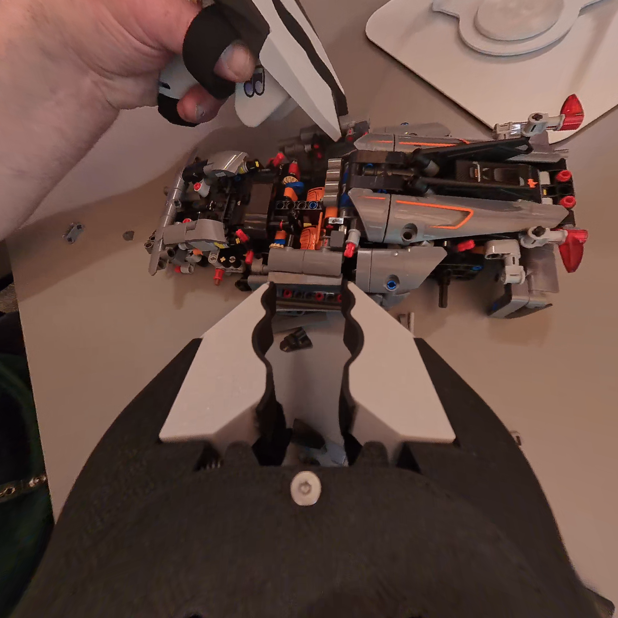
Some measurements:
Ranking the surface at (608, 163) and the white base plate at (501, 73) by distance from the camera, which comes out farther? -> The farther one is the white base plate at (501, 73).
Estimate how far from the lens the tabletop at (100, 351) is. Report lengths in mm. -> I'd estimate 226 millimetres.
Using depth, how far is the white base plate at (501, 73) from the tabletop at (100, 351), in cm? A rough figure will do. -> roughly 41 centimetres
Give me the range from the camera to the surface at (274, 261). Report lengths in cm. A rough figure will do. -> Maybe 16 centimetres.
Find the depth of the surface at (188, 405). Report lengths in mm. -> 69 millimetres, roughly.
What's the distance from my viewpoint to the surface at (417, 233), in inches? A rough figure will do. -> Close to 5 inches.
